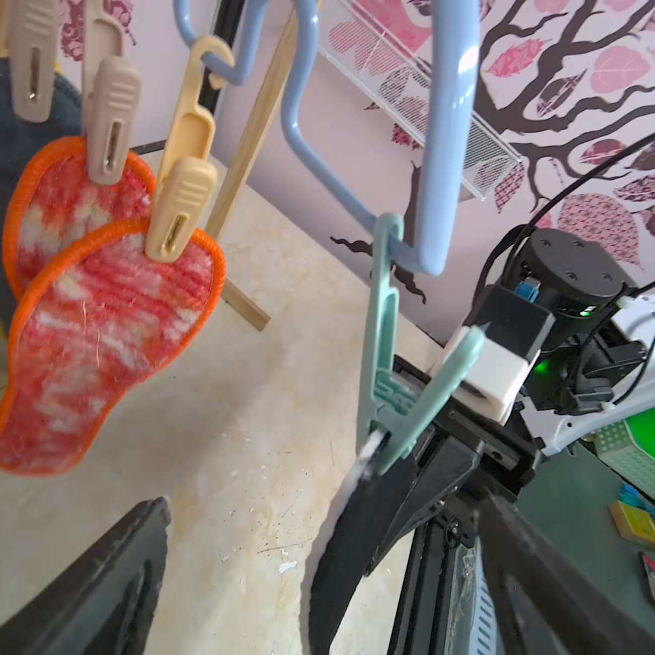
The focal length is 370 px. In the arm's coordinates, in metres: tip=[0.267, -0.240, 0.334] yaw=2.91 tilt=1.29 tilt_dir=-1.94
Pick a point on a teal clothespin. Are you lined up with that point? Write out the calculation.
Teal clothespin: at (399, 397)
Going straight down, the gripper lands at: (149, 651)
Offset right in the picture ≈ 0.029 m
Offset up in the picture ≈ 0.040 m
Picture right, in the arm's axes = (cos(yaw), sin(yaw)) = (cos(2.91), sin(2.91)) = (-0.973, 0.230)
Picture up, in the arm's axes = (-sin(yaw), cos(yaw)) = (-0.230, -0.973)
Move = offset right × picture right + offset up × picture up = 0.029 × (-0.973, 0.230) + 0.040 × (-0.230, -0.973) = (-0.037, -0.032) m
New position = tip + move = (0.267, -0.240) + (-0.037, -0.032) = (0.230, -0.272) m
Length of the move = √((-0.037)² + (-0.032)²) = 0.049 m
Lined up (within 0.02 m)? 0.049 ≥ 0.02, so no
